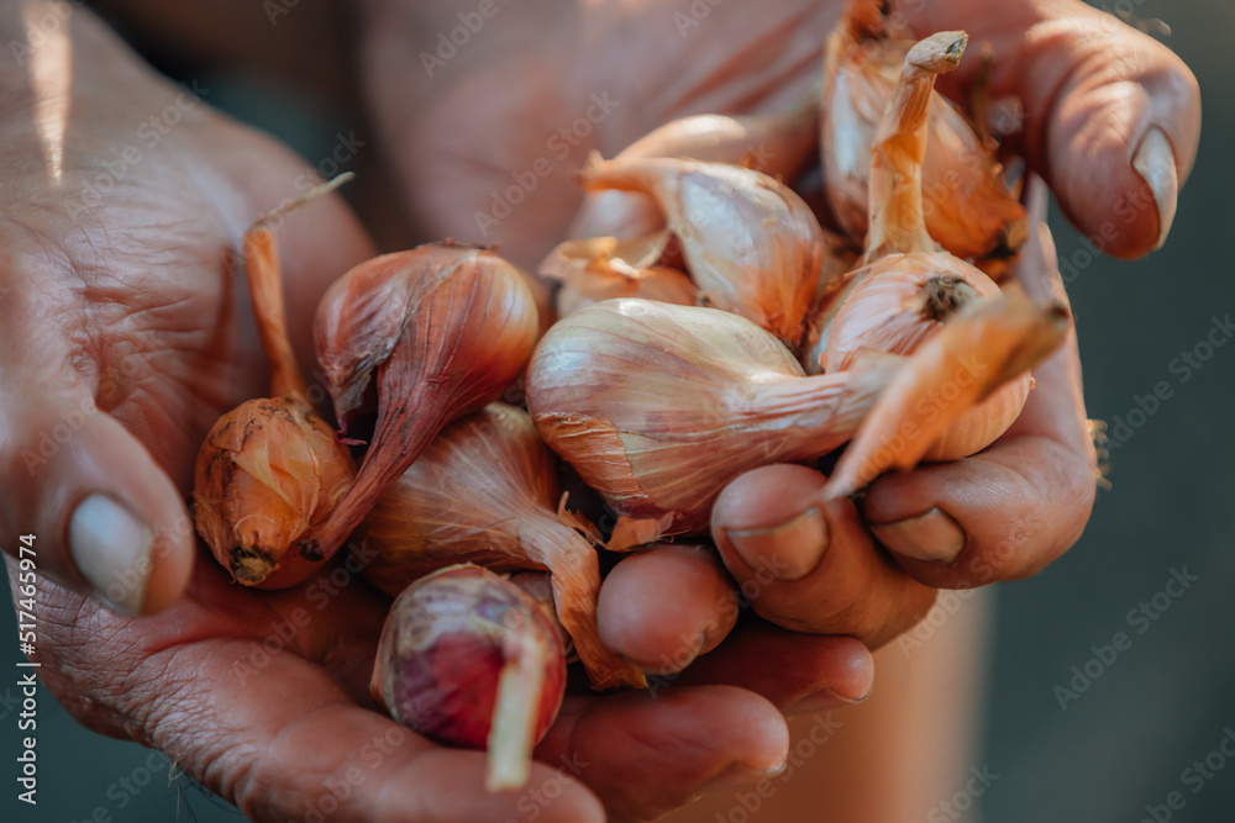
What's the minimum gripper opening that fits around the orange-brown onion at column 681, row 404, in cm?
About 3.5 centimetres, judging by the image.

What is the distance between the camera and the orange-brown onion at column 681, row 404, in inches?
That's 7.4 inches.

